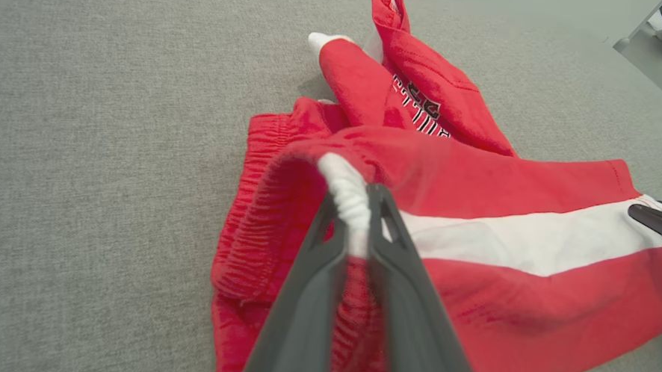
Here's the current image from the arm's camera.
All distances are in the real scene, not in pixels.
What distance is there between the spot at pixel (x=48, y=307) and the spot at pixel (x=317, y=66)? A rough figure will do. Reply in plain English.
From the spot at pixel (x=48, y=307) to the spot at pixel (x=317, y=66) it is 21 cm.
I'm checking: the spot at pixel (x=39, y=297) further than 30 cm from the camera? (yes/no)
no
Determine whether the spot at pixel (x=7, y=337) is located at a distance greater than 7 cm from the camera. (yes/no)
yes
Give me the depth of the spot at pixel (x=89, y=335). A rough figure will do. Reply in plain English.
The spot at pixel (x=89, y=335) is at a depth of 14 cm.
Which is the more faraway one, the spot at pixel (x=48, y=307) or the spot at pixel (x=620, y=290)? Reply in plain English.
Of the two, the spot at pixel (x=48, y=307) and the spot at pixel (x=620, y=290), the farther is the spot at pixel (x=620, y=290).
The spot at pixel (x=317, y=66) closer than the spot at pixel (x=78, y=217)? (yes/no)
no
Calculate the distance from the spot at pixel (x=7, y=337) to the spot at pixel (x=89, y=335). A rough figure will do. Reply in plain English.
The actual distance between the spot at pixel (x=7, y=337) and the spot at pixel (x=89, y=335) is close to 3 cm.
